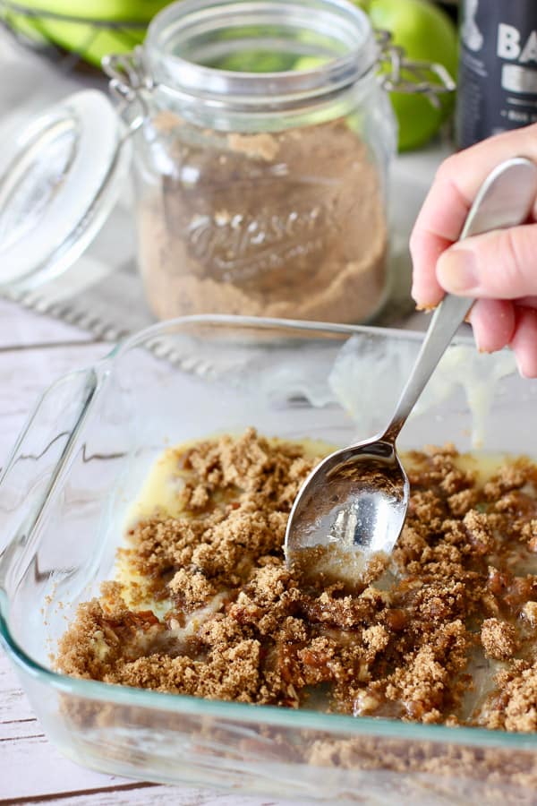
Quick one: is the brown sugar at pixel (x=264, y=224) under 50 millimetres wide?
No

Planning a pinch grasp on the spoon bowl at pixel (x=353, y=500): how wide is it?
Around 45 millimetres

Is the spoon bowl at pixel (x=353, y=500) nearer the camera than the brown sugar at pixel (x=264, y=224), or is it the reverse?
The spoon bowl

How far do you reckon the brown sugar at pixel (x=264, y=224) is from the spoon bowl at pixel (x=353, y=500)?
Around 144 millimetres

